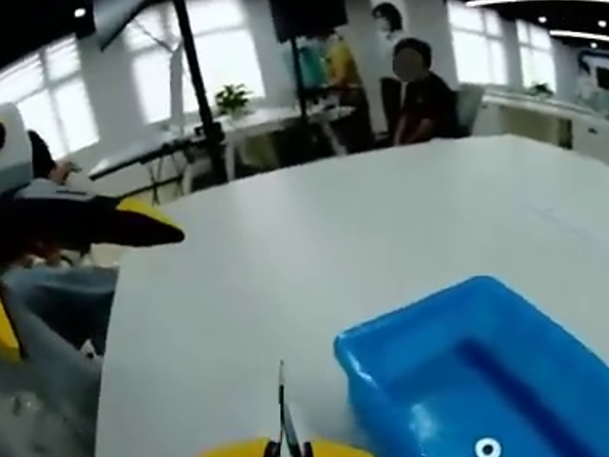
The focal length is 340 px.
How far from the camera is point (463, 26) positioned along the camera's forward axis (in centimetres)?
414.8

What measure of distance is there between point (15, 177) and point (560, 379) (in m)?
0.366

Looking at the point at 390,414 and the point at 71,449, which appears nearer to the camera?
the point at 390,414

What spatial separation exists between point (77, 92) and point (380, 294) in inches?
180.14

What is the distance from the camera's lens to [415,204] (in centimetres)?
47.5

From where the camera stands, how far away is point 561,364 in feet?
0.465

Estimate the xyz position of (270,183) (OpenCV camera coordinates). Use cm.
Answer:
(-6.7, -9.0, 66.8)

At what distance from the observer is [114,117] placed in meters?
3.618

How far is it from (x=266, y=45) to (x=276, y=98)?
2.449 ft

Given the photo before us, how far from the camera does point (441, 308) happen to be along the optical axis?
0.197m

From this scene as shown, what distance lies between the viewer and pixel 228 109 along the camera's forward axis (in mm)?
2953

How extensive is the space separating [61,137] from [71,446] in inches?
179.87

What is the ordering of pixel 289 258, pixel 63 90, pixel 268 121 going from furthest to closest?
pixel 63 90 → pixel 268 121 → pixel 289 258

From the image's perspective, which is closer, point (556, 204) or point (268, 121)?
point (556, 204)

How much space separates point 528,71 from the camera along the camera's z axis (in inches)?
182.76

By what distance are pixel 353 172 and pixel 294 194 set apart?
5.93 inches

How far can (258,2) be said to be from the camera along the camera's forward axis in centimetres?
371.4

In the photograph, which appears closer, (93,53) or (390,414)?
(390,414)

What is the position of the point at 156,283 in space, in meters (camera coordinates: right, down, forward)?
(-0.172, 0.060, 0.364)

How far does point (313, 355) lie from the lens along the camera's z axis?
0.770 feet

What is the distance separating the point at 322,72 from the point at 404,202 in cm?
150.5

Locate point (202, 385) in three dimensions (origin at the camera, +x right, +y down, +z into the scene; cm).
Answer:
(-7.3, 11.1, 21.6)

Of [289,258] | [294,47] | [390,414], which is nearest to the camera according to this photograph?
[390,414]
